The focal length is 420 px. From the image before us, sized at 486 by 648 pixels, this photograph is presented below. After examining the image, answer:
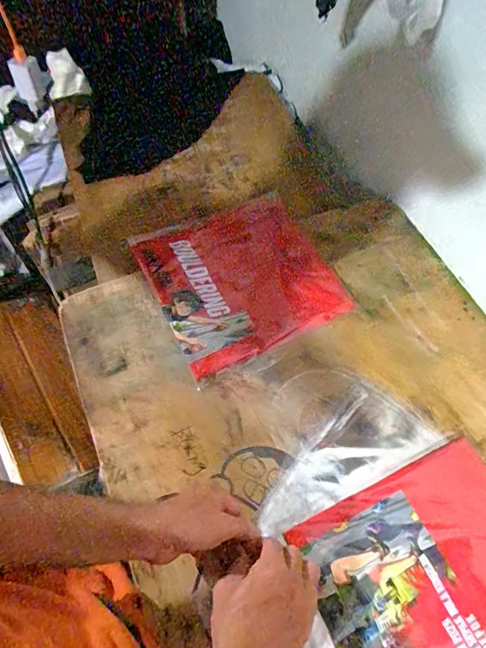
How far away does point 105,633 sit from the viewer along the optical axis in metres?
0.303

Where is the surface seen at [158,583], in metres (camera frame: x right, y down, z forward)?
(-0.092, 0.282, 0.451)

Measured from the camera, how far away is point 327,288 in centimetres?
64.6

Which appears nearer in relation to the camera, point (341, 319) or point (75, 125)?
point (341, 319)

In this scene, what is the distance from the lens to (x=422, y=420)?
1.837ft

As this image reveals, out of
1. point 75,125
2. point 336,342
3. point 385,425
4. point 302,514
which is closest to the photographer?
point 302,514

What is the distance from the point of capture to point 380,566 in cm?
46.4

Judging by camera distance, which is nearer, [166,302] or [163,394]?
[163,394]

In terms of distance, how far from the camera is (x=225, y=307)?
62.2 centimetres

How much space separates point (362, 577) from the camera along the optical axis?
1.496ft

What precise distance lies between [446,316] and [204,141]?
560mm

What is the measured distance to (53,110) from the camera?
0.846 meters

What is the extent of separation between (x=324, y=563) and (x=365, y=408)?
197 mm

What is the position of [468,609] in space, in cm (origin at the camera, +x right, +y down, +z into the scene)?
(24.1, 30.5, 44.4)

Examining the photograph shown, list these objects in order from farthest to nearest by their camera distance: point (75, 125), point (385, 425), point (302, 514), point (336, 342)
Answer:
point (75, 125) → point (336, 342) → point (385, 425) → point (302, 514)

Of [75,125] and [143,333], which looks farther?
[75,125]

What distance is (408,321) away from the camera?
64.2cm

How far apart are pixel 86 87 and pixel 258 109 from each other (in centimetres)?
40.9

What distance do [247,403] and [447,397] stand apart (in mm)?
280

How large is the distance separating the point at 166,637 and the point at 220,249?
50.2 cm

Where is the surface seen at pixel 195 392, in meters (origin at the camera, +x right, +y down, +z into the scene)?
(-0.063, 0.092, 0.560)

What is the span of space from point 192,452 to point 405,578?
0.280m

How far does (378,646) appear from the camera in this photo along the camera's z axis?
42.6 centimetres
